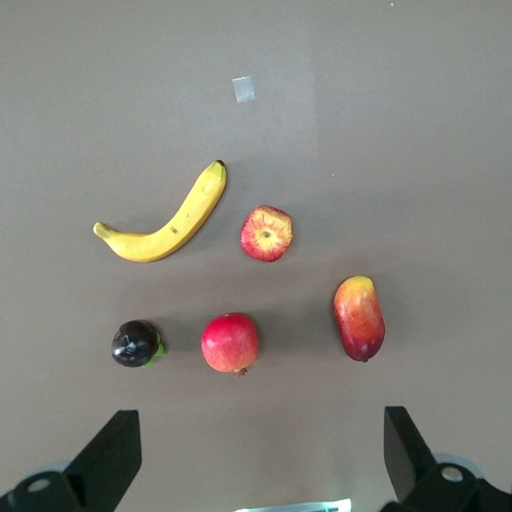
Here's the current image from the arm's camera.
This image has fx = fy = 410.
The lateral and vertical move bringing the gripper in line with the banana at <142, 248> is 0.185 meters left and 0.046 meters up.
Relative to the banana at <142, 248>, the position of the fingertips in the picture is lower.
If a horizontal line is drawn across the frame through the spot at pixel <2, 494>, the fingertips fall above it.
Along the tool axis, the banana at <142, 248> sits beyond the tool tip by 0.381 meters.
